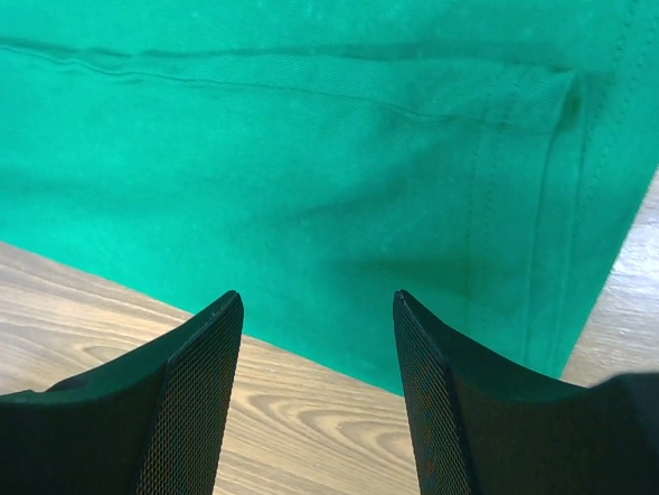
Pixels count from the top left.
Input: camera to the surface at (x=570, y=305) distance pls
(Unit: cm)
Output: approximately 14.7 cm
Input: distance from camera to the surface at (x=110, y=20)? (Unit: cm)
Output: approximately 18.2 cm
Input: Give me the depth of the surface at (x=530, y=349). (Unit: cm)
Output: approximately 15.8 cm
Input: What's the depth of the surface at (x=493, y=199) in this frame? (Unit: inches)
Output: approximately 5.7 in
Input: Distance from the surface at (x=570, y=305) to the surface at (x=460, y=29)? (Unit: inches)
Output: approximately 3.8 in
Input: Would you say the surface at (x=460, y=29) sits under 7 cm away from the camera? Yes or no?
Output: no
